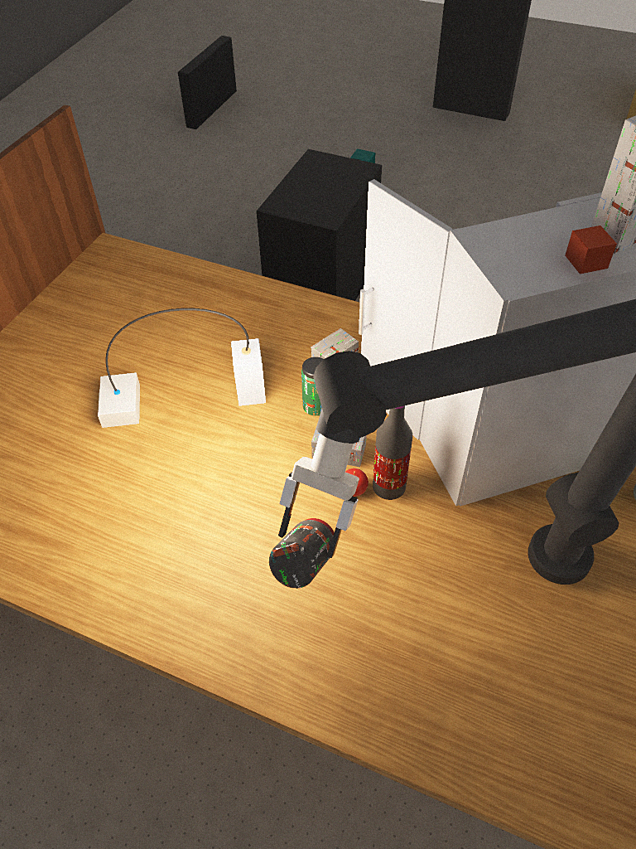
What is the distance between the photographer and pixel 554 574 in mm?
1491

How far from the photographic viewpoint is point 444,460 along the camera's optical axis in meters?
1.637

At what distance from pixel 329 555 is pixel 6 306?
1269mm

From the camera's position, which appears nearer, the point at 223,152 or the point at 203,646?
the point at 203,646

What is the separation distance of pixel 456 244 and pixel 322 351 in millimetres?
527

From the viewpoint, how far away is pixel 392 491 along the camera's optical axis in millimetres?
1627

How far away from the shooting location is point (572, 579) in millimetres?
1494

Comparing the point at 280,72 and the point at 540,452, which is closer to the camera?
the point at 540,452

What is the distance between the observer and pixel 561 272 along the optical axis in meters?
1.231

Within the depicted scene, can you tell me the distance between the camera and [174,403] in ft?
6.063

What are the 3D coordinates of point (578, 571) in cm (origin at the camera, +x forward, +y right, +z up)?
(149.2, 52.8, -29.8)

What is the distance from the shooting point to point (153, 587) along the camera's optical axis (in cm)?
152.0

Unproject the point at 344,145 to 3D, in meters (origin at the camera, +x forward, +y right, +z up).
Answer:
(4.063, 0.149, 1.540)

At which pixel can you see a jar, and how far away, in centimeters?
(301, 553), 123.5 centimeters

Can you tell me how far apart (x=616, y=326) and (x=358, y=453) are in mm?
741

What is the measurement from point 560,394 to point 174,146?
328.9 cm

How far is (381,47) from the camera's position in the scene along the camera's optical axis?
4851 mm

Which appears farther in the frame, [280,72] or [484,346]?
[280,72]
